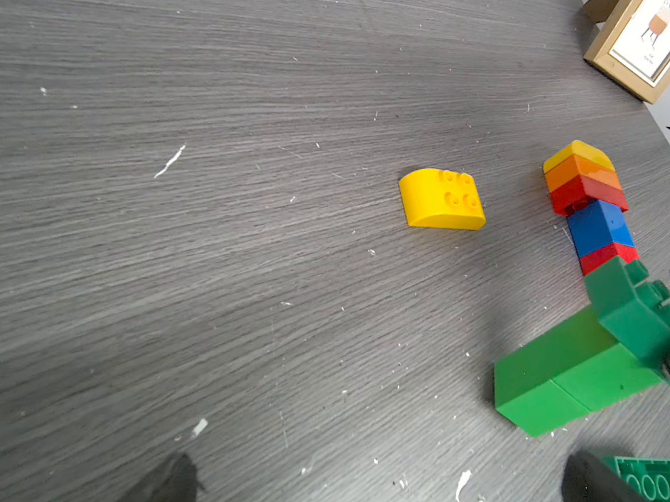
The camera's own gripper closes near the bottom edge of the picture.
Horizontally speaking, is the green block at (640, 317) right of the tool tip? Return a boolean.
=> True
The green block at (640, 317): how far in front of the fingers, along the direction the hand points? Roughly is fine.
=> 7 cm
